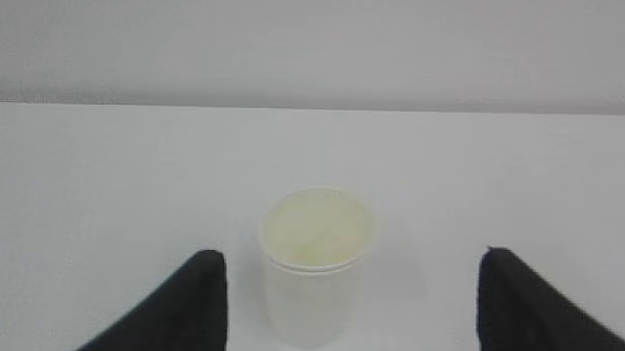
What size is the cup along its longest edge? -> I make the cup about 10.0 centimeters.
Grasp planning: width of the cup? -> Just about 5.8 centimeters.
What's the camera depth reading for the cup? -> The cup sits about 37.4 centimeters away.
